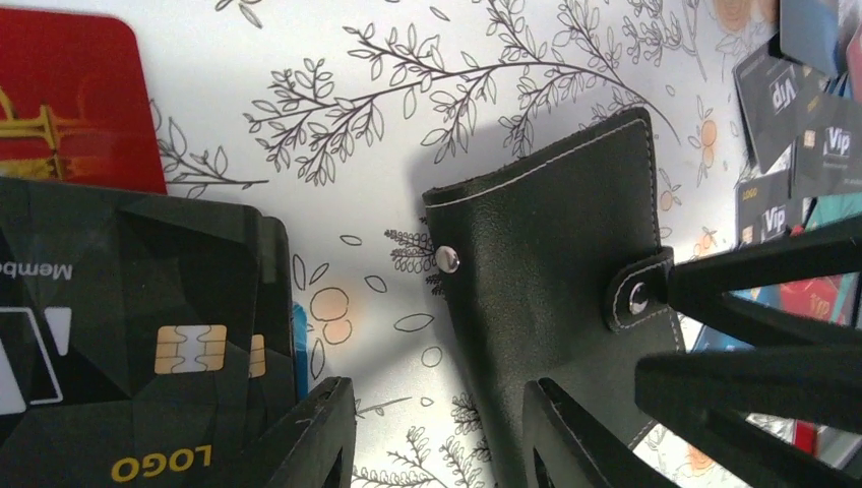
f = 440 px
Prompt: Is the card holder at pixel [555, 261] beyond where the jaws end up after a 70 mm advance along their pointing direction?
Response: no

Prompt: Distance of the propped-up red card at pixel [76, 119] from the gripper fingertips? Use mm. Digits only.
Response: 84

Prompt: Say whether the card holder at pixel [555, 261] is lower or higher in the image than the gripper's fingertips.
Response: higher

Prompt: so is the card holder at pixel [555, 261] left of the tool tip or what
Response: no

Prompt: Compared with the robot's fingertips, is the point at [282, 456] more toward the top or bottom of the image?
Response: bottom

